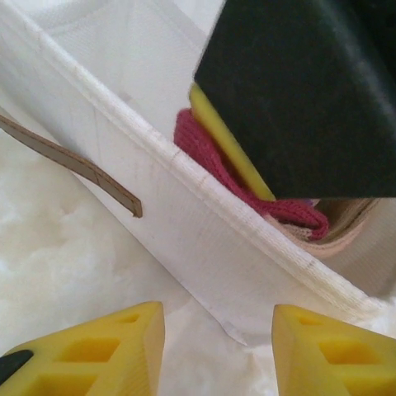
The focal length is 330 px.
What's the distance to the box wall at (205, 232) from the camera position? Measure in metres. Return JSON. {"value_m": 0.099}
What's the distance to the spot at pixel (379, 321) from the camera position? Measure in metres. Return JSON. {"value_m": 0.198}
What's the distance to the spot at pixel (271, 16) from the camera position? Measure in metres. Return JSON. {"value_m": 0.060}
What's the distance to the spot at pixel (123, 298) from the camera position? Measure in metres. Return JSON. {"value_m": 0.166}
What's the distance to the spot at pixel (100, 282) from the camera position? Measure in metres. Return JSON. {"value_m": 0.167}
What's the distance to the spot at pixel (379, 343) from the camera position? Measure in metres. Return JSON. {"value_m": 0.065}
